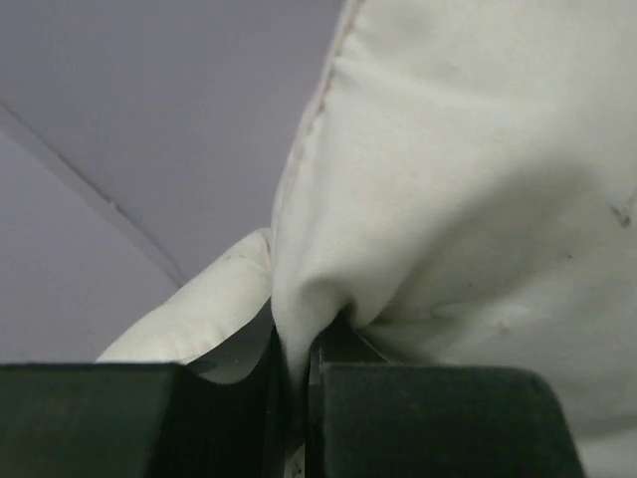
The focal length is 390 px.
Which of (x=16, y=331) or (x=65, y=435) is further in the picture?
(x=16, y=331)

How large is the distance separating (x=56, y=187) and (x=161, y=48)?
25.8 cm

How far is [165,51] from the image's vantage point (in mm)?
461

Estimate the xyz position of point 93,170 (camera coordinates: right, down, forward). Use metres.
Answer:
(-0.343, -0.110, 0.579)

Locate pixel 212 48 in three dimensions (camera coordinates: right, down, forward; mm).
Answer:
(-132, -235, 465)

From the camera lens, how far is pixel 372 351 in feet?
0.272

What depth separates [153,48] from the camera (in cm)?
45.6

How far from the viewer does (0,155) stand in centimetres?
48.0

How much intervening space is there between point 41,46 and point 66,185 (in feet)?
0.637

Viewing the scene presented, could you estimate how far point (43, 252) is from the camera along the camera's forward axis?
1.633 feet

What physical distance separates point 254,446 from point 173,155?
1.888 ft

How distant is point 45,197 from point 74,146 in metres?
0.082

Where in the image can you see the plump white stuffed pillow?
(478, 179)

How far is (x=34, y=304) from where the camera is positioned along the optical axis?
46.9cm

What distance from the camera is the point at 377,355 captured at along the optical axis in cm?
8.0

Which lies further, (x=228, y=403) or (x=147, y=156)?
(x=147, y=156)

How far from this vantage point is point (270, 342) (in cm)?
8.9

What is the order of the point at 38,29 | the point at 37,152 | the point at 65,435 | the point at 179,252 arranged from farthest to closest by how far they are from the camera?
the point at 179,252
the point at 37,152
the point at 38,29
the point at 65,435
